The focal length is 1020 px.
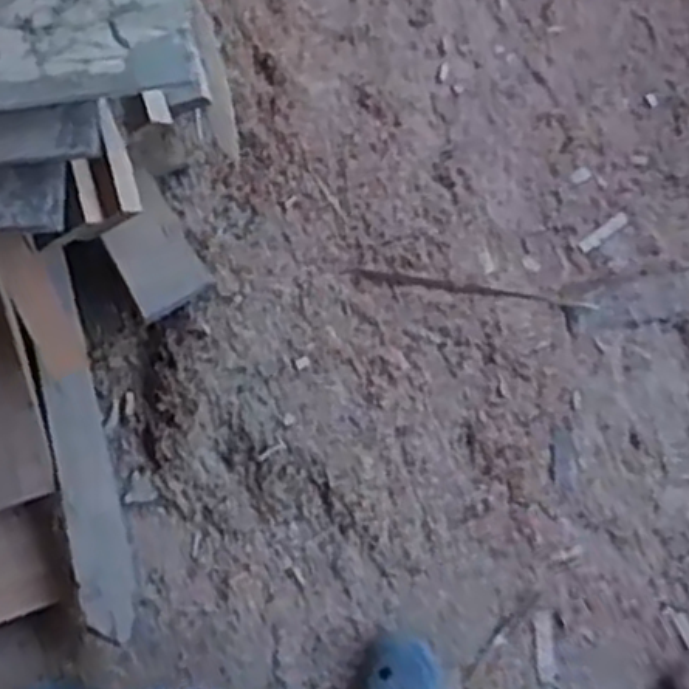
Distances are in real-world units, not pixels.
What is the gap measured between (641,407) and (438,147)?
1.547 feet

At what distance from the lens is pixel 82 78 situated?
3.905ft

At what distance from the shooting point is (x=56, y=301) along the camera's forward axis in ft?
4.594

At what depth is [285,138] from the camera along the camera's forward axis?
1469 mm

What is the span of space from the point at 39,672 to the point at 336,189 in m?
0.806

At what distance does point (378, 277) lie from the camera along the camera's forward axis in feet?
4.803

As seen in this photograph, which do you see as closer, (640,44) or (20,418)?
(20,418)

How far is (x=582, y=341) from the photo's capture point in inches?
58.12

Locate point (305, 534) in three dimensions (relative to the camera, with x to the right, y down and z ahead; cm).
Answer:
(-5.7, 26.9, 147.8)

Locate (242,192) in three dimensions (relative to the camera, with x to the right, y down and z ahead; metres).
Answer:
(-0.151, -0.224, 1.476)

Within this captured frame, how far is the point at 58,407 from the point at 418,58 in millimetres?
729

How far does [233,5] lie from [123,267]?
42.3 cm

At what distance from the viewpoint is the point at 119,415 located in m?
1.480

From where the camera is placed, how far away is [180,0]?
3.866ft

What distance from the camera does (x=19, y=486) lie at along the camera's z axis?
54.26 inches

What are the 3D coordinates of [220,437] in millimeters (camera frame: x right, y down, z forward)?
(-178, 131, 1462)

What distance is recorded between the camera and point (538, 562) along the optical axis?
58.37 inches

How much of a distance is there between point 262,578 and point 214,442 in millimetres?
205

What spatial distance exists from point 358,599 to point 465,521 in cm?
18.8
